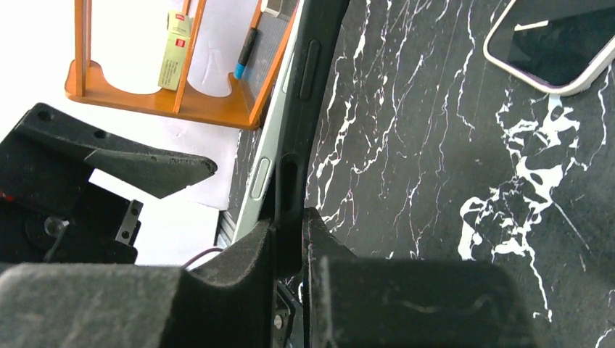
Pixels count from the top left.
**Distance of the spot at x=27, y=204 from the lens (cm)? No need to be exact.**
19 centimetres

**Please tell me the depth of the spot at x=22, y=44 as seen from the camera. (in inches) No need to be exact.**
21 inches

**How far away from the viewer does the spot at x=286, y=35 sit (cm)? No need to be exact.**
49 centimetres

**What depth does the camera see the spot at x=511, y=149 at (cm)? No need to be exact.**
22 centimetres

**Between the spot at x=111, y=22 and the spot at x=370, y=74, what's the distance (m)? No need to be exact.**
0.52 metres

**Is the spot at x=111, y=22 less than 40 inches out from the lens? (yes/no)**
yes

